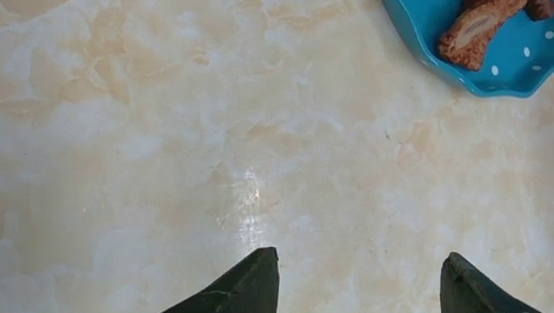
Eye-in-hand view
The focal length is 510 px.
Report the depth value at the surface at (507, 72).
A. 10.0 in B. 6.9 in C. 14.4 in
Answer: C
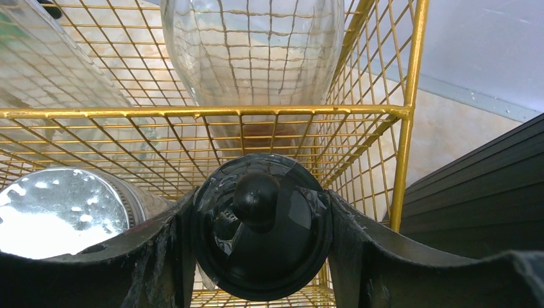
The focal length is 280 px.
Report the depth value at the surface at (469, 117).
A. 6.8 in B. 24.6 in C. 46.9 in D. 12.9 in
Answer: D
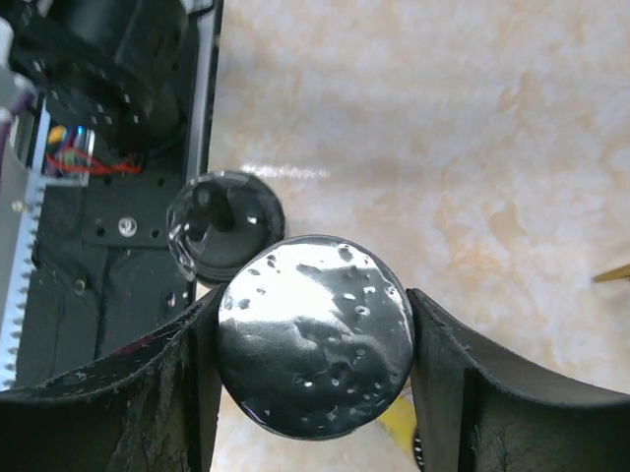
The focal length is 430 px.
Report the depth value at the surface at (111, 135).
A. 2.3 in B. 4.9 in C. 23.0 in D. 10.6 in
Answer: D
